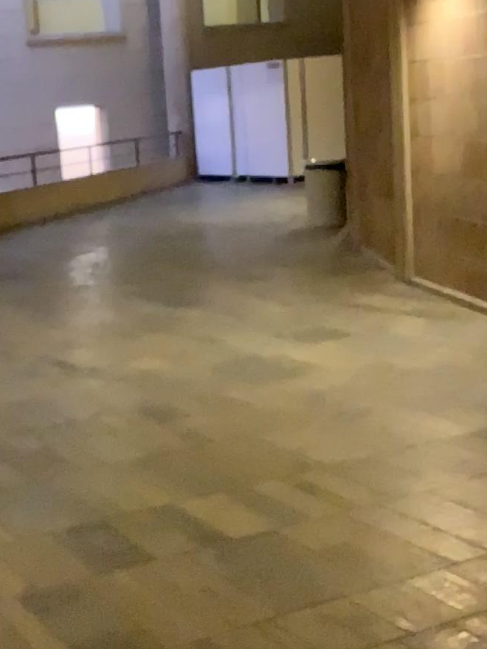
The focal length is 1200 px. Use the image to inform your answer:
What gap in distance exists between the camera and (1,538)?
4.13m

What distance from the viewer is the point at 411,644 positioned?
10.6 feet

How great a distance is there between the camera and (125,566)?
12.6 feet

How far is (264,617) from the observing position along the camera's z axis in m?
3.43

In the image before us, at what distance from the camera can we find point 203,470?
187 inches

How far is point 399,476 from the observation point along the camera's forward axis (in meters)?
4.57
